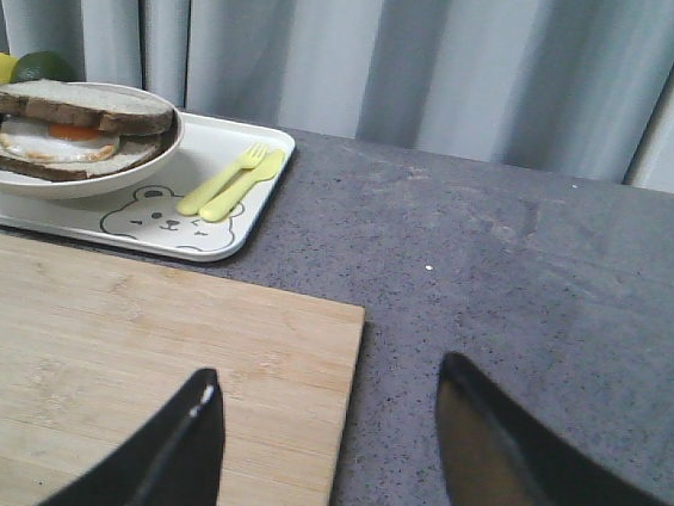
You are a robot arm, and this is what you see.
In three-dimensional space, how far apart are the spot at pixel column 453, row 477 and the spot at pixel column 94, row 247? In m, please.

0.423 meters

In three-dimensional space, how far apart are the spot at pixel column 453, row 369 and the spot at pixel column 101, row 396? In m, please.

0.277 meters

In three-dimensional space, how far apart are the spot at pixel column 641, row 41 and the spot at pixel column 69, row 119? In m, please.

0.584 meters

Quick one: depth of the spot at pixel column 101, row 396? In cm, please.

33.0 centimeters

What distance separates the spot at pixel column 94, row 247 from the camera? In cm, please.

46.6 centimeters

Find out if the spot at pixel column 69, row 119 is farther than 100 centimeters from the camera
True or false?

false

